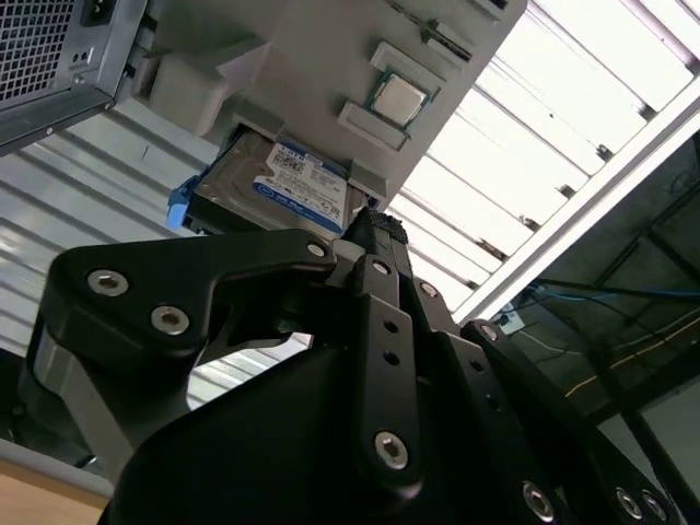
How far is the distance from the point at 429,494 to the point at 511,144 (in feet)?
1.099

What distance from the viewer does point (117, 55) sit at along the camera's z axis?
317 mm

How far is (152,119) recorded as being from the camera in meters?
0.352

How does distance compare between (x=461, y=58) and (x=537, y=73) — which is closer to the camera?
(x=461, y=58)

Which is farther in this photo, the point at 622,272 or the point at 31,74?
the point at 622,272

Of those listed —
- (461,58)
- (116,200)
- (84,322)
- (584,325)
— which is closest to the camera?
(84,322)

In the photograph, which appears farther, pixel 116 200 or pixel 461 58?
pixel 116 200

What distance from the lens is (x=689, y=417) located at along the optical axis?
1.290 m

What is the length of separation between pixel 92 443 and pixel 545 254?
1.324ft

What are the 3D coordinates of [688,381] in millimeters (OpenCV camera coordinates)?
(1085, 385, 1366)

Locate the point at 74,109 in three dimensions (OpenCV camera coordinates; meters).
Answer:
(-0.187, -0.103, 0.294)

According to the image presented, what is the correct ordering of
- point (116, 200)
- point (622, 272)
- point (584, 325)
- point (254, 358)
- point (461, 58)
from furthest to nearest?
point (584, 325)
point (622, 272)
point (254, 358)
point (116, 200)
point (461, 58)

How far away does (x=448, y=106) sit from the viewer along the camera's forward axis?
0.329m

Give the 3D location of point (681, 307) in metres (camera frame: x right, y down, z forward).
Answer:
(1.063, 0.151, 1.365)

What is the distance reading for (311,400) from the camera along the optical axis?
0.246ft

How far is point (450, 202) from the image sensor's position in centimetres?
38.0

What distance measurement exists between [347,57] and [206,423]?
0.305m

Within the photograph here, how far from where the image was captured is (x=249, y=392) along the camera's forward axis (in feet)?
0.234

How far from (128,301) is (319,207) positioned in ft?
0.678

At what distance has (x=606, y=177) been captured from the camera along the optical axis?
14.19 inches

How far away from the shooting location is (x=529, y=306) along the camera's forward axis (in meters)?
1.413

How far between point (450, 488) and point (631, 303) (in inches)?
62.01

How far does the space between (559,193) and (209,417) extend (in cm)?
37.7
